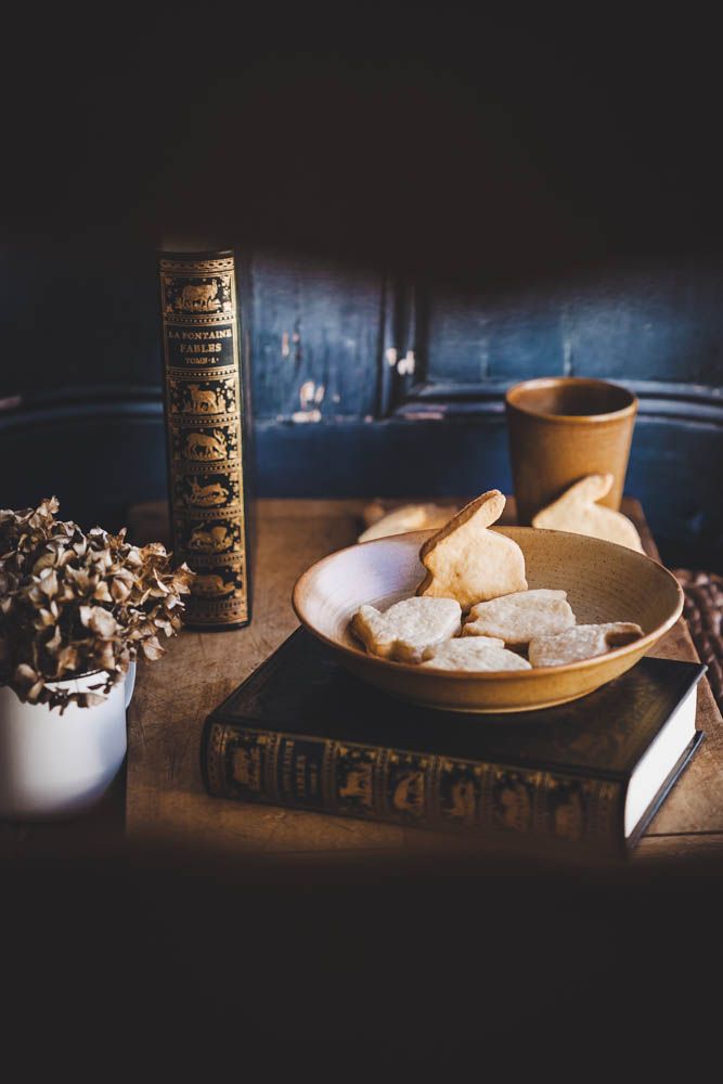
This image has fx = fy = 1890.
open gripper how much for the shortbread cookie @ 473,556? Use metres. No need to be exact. Approx. 0.06 metres
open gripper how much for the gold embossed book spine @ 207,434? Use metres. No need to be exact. Approx. 0.05 metres
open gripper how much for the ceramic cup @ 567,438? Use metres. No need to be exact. Approx. 0.10 metres
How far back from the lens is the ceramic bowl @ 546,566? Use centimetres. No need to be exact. Approx. 107 centimetres
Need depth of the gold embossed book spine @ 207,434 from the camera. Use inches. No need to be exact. Approx. 44 inches
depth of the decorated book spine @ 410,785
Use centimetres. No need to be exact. Approx. 94 centimetres
